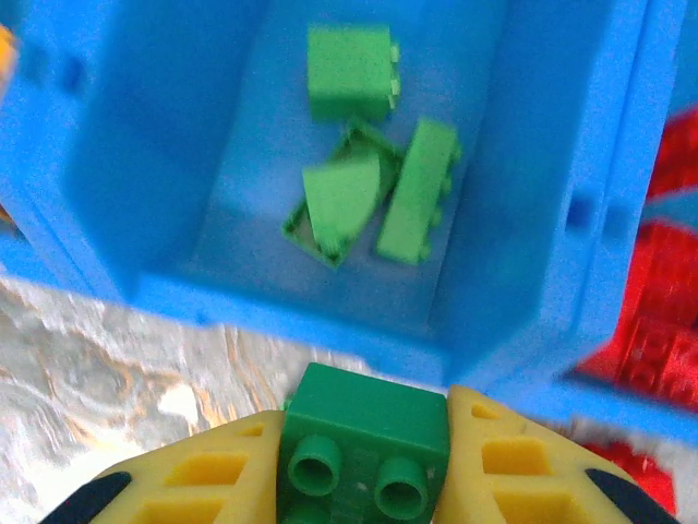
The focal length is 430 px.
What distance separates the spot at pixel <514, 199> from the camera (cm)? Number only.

15.1

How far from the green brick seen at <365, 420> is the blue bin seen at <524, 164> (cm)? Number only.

11.4

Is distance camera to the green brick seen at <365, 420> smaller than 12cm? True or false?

true

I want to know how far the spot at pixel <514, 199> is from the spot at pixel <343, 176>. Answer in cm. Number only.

6.6

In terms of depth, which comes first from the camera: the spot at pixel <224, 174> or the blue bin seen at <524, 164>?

blue bin seen at <524, 164>

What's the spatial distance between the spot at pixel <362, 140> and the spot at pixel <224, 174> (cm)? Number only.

7.4

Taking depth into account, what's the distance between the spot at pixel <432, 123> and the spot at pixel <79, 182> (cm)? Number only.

14.2

